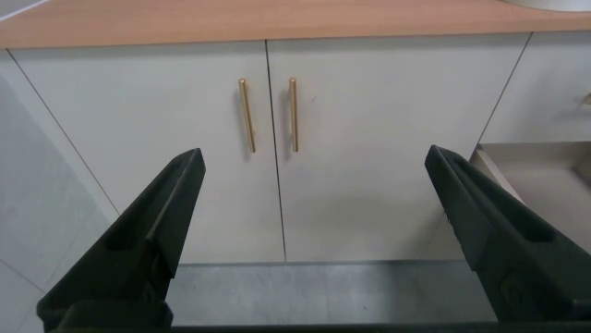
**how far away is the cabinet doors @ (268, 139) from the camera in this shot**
577 millimeters

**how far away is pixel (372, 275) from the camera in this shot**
966 millimeters

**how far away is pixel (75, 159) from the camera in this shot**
617 millimeters

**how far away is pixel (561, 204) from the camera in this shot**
692 millimeters

